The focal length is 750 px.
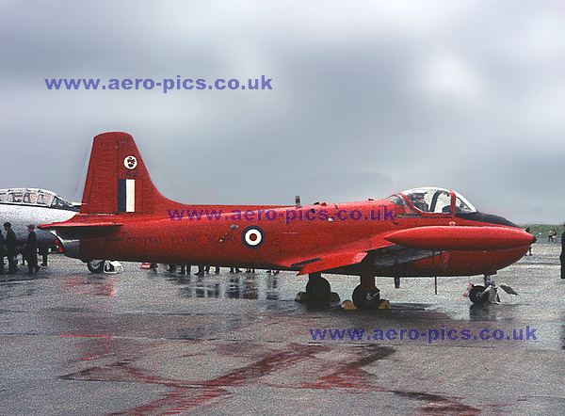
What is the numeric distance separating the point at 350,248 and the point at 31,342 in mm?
7840

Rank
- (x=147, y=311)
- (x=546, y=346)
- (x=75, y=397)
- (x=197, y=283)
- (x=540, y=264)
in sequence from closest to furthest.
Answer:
(x=75, y=397) → (x=546, y=346) → (x=147, y=311) → (x=197, y=283) → (x=540, y=264)

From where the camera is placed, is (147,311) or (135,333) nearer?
(135,333)

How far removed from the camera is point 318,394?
8305 millimetres

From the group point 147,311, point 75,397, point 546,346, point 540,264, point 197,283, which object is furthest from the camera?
point 540,264

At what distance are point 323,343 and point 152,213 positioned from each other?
791 cm

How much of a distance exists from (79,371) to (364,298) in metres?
8.32

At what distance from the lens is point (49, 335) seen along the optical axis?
12836 millimetres

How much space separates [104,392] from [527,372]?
5265 mm

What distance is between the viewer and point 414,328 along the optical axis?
13.5 meters

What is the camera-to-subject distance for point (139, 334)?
42.4 feet

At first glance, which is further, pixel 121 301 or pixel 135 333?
pixel 121 301

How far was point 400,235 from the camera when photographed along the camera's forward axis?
15305 mm

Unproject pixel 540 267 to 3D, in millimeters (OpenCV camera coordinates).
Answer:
(11134, 2576, 32188)

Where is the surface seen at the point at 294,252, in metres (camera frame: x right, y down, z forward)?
(0.28, 1.05, 17.59)

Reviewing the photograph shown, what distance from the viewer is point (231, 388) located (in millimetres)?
8641

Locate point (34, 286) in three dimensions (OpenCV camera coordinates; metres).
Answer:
(-7.52, 2.38, 22.64)

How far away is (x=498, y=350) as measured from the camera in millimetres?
11195

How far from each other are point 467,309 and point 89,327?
27.1ft

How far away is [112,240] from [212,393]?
966 centimetres

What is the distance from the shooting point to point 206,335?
12805 mm

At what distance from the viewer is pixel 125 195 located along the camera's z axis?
734 inches
